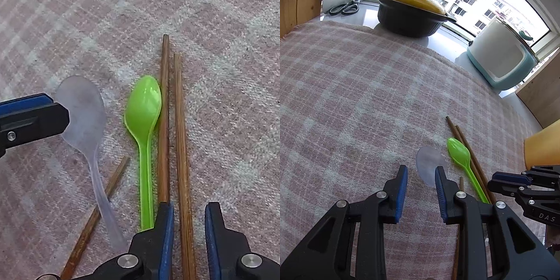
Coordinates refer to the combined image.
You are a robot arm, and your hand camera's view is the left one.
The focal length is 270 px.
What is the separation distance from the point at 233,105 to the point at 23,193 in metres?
0.161

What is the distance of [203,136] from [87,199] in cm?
8.1

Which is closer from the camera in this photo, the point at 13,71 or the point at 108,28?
the point at 108,28

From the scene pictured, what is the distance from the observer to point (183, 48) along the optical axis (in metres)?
0.158

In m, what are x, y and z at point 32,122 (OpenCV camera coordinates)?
(-0.061, -0.009, 0.141)

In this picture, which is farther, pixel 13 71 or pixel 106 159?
pixel 13 71

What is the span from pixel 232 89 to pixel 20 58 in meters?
0.194

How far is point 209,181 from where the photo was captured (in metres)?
0.134

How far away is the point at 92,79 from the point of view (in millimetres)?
181

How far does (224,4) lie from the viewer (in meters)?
0.153

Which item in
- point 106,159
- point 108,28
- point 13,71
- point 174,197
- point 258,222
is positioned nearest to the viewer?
point 258,222

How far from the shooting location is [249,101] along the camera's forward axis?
134mm

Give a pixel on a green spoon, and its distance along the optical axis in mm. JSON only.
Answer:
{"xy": [144, 131], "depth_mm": 148}

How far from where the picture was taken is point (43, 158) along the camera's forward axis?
18.5 centimetres

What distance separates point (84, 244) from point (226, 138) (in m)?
0.107

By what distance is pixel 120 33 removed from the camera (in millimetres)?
181

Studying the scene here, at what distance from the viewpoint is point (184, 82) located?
0.152 metres

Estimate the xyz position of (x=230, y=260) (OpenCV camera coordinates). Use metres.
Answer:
(0.027, 0.038, 0.074)

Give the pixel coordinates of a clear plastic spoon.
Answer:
(85, 131)
